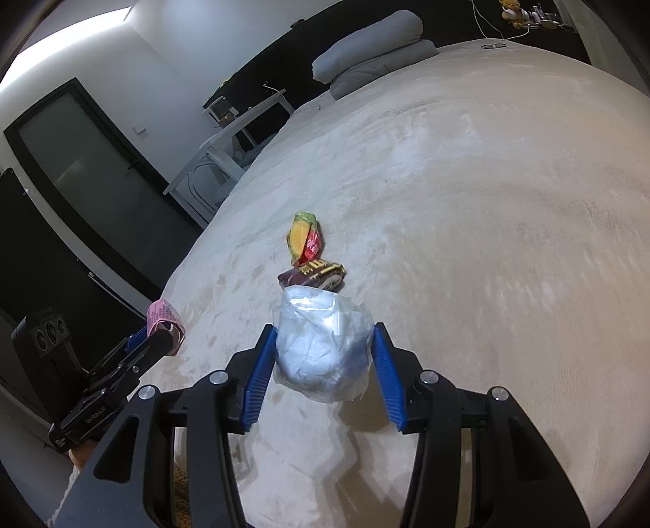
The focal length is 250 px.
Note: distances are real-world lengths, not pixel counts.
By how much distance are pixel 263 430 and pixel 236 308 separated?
0.181m

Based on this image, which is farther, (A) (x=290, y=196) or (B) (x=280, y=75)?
(B) (x=280, y=75)

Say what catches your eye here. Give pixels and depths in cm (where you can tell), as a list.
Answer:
- snack wrapper (305,239): 29.1 cm
- brown wrapper (313,275): 23.1 cm
- pink packet (165,319): 16.2 cm
- crumpled clear plastic bag (324,349)
- dark door (89,171)

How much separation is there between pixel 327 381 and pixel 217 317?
0.992 ft

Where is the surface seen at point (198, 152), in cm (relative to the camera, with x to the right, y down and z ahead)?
(-59.2, -56.2, 100.2)

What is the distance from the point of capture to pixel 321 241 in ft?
0.984

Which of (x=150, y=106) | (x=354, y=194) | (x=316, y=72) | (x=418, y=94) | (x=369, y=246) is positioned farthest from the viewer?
(x=150, y=106)

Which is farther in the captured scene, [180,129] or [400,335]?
[180,129]

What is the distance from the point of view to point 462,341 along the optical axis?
144mm

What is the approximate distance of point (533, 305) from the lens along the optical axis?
127 mm

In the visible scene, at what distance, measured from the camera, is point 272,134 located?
180.8cm

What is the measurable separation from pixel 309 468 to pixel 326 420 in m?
0.046

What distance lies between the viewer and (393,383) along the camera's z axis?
0.078 metres

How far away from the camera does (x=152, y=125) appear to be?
1292mm

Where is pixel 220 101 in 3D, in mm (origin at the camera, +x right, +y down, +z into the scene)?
(-694, -1152, 1318)

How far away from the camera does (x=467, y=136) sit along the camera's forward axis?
26.4cm

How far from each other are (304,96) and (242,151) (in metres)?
0.750

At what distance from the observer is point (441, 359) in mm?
144
